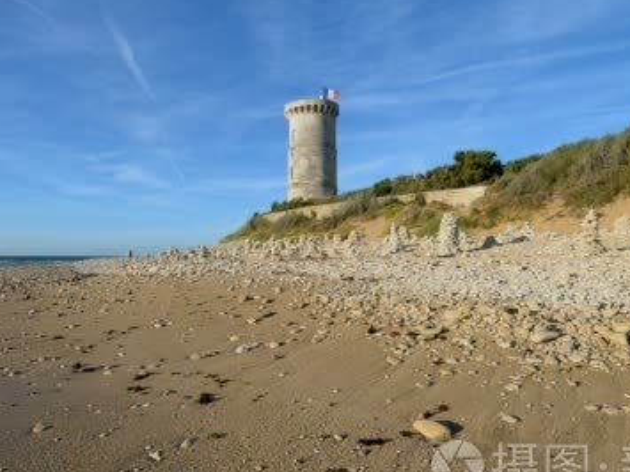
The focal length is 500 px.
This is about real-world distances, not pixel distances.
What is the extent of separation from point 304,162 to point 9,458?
4269cm

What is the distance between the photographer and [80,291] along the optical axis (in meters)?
13.2

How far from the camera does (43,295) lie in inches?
519

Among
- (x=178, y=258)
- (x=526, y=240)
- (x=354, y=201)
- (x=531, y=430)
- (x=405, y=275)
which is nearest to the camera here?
(x=531, y=430)

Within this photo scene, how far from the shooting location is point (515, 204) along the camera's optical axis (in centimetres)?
2207

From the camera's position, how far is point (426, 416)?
3964 millimetres

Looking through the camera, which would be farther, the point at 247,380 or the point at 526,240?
the point at 526,240

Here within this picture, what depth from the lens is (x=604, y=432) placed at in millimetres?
3567

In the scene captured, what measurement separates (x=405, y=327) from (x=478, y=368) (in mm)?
1508

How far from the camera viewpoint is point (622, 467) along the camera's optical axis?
3.17 m

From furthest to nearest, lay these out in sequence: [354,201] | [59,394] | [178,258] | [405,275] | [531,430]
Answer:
1. [354,201]
2. [178,258]
3. [405,275]
4. [59,394]
5. [531,430]

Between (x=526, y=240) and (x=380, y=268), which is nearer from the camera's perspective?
(x=380, y=268)

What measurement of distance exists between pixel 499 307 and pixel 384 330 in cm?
153

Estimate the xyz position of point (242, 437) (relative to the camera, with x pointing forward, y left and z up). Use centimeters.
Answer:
(370, 55, -150)

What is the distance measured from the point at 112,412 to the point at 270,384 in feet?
4.78

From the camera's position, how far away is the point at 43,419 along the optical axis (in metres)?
4.14

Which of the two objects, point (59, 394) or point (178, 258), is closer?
point (59, 394)

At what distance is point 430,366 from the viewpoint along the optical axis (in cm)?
497

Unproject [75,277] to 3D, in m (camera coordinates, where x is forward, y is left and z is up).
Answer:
(19.37, 9.53, -1.67)

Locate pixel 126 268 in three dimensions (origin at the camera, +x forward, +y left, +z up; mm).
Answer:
(21318, 8189, -1438)

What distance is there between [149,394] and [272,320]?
286cm

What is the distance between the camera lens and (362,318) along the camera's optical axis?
684 cm

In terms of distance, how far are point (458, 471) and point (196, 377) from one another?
116 inches
